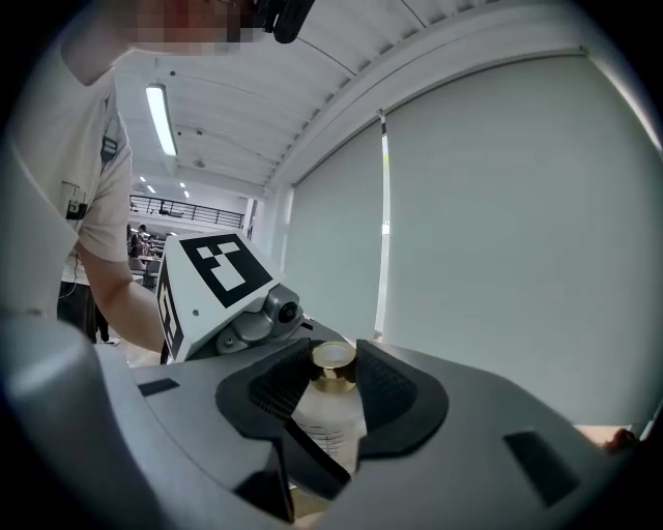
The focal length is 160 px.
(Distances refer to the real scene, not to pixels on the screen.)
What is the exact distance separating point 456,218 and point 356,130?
127.9 cm

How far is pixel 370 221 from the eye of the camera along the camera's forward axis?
106.4 cm

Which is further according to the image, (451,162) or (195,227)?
(195,227)

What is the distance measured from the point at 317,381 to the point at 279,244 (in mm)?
2391

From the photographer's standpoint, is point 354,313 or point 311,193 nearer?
point 354,313

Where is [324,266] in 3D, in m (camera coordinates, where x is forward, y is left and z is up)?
(1.440, 0.078, -0.026)

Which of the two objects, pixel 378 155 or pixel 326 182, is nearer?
pixel 378 155

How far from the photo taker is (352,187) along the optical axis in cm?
124.5

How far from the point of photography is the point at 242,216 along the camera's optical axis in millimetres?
7226

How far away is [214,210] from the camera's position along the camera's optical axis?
6.424 meters

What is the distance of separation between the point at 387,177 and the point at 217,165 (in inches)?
117.22

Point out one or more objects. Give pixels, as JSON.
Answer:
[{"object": "gold cap", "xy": [335, 356]}]

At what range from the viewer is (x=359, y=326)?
102.7 centimetres

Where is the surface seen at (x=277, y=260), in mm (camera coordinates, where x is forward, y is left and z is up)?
(2294, 847, 51)

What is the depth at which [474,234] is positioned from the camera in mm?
560

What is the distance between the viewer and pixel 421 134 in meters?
0.765

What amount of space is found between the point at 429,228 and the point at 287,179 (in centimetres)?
236.7

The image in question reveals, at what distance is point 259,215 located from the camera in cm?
351.2
